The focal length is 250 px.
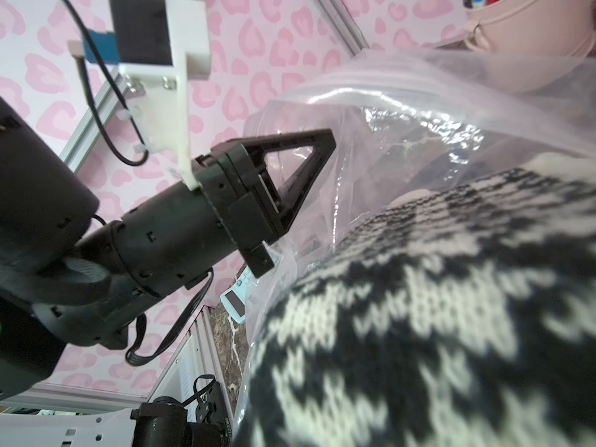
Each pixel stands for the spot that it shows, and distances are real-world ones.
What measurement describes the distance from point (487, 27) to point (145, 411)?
593 mm

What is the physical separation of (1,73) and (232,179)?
1.824 feet

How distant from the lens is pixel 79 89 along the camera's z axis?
426 mm

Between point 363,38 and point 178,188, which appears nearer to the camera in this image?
point 178,188

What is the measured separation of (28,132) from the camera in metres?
0.100

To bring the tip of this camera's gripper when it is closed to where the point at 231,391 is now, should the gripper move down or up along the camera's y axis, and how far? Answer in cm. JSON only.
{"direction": "down", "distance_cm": 22.9}

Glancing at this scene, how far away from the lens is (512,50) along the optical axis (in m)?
0.297

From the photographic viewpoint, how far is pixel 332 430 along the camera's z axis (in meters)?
0.040

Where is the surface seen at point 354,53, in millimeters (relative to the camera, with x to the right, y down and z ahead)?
(136, -389, 626)

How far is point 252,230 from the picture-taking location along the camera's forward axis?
0.439ft

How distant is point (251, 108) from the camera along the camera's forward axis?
1.870 feet

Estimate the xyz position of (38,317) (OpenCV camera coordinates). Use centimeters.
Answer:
(-13.7, 4.6, 12.3)

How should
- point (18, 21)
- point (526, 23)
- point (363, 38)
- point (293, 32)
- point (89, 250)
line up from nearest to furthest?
point (89, 250), point (526, 23), point (18, 21), point (293, 32), point (363, 38)

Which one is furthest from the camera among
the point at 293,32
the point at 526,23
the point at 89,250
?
the point at 293,32

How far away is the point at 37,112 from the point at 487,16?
2.203 ft

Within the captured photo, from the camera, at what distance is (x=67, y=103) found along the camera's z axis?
16.68 inches

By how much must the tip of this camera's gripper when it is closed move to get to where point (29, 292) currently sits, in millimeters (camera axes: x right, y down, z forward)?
(-108, -24, 3)

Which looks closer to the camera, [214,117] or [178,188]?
[178,188]

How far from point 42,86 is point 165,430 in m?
0.549

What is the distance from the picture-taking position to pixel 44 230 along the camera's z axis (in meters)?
0.100

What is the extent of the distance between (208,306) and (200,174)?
0.615m

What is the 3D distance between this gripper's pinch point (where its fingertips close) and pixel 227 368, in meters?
0.455

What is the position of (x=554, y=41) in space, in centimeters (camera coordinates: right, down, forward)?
(26.8, -17.8, 28.0)

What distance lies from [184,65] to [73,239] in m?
0.096

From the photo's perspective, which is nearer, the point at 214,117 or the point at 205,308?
the point at 214,117

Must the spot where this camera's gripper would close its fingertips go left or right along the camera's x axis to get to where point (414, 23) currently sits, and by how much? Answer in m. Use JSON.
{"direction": "right", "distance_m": 0.233}

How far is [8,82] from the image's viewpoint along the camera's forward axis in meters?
0.383
